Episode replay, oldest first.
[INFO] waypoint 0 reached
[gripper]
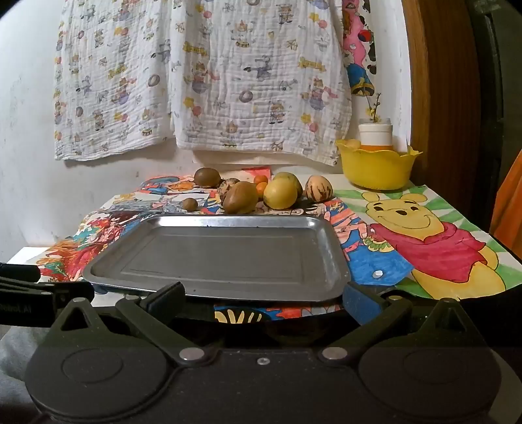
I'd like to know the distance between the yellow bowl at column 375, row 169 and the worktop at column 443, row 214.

17.5 centimeters

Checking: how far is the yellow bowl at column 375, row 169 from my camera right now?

47.6 centimeters

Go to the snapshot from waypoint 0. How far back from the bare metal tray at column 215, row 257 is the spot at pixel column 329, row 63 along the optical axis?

20.4 centimeters

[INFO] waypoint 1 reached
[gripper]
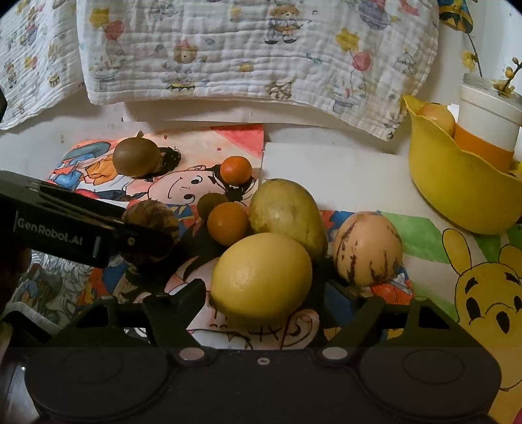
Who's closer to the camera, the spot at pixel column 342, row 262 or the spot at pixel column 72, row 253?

the spot at pixel column 72, row 253

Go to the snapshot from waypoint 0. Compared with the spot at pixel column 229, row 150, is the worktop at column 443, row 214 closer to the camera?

yep

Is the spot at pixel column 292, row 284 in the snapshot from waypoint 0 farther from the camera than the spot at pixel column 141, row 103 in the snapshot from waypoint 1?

nope

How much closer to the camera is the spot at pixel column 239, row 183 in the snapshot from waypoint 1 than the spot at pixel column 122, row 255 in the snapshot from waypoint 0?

4.1 centimeters

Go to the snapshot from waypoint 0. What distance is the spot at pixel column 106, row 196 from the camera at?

70.8 centimeters

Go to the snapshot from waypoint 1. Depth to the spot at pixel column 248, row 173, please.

25.6 centimeters

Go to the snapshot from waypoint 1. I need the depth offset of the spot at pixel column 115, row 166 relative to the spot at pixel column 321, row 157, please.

-5.0 centimeters

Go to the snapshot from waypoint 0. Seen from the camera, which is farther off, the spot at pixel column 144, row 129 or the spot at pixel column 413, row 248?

the spot at pixel column 144, row 129

